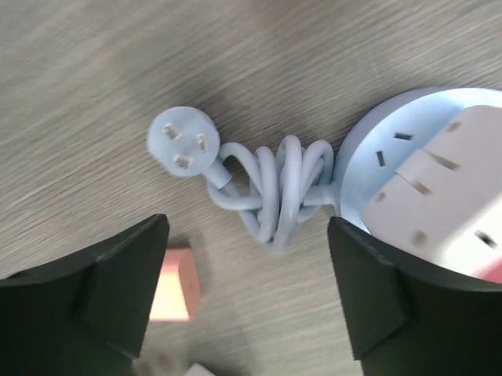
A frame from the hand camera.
Question: How much farther forward along the approach axis is the plug near (x=183, y=136) than the fingertips? A rough figure will do.
Answer: 38 millimeters

Question: Relative to my fingertips, how far to the side is the white adapter near (x=438, y=209)? A rough figure will do.
Answer: right 64 millimeters

Question: In order to align with the plug near (x=183, y=136), should the arm translate left or right?
Answer: left

